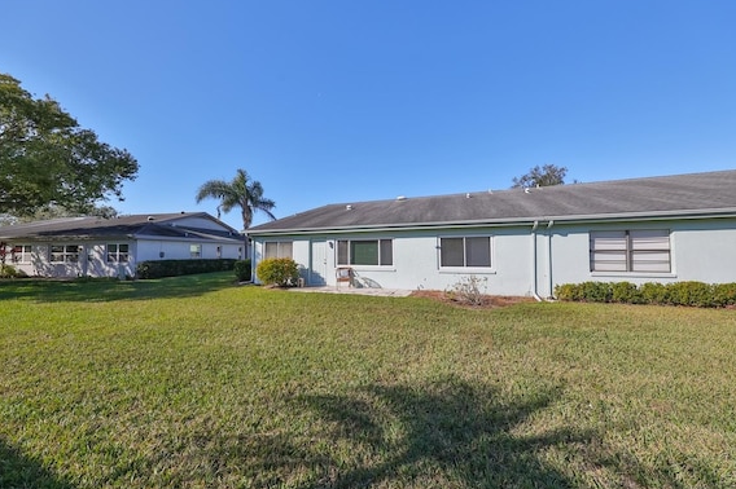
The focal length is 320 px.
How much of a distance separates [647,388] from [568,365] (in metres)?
0.89

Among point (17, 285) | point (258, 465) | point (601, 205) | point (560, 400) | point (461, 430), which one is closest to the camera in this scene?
point (258, 465)

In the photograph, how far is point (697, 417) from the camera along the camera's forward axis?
3.16 m

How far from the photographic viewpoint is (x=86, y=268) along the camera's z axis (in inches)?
810

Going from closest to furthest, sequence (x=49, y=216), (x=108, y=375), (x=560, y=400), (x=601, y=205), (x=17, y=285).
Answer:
(x=560, y=400), (x=108, y=375), (x=601, y=205), (x=17, y=285), (x=49, y=216)

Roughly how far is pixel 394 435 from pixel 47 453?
9.39 feet

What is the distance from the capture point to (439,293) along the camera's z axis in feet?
37.7

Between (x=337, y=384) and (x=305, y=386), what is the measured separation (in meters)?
0.39

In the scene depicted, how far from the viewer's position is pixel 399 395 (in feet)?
12.2

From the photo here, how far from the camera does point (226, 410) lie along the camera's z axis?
330 centimetres

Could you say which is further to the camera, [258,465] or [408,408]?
[408,408]

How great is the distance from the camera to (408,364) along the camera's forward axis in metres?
4.67

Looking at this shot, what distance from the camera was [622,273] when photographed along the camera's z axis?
32.3ft

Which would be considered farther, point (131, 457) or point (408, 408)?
point (408, 408)

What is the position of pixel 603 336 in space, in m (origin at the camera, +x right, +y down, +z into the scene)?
(4.38, 1.73, 5.99)

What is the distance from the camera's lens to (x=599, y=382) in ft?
13.2

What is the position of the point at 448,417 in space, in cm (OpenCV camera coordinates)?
(81, 172, 321)

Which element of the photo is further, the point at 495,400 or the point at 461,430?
the point at 495,400

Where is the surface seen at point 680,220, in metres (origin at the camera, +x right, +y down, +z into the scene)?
(9.03, -0.69, 9.28)

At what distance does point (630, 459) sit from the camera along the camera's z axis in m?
2.57

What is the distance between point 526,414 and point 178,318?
24.5 feet

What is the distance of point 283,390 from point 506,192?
47.1 feet

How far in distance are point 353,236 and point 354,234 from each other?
8cm
